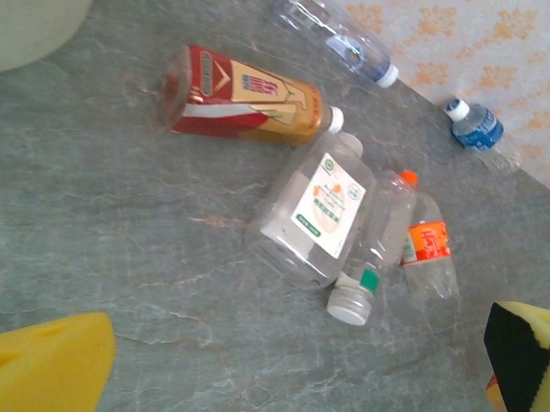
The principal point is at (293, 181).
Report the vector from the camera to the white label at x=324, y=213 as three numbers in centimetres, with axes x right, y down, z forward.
(2.9, 3.0, 35.1)

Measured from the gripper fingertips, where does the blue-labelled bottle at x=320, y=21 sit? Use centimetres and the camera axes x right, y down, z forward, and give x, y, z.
(3.1, -22.3, 35.2)

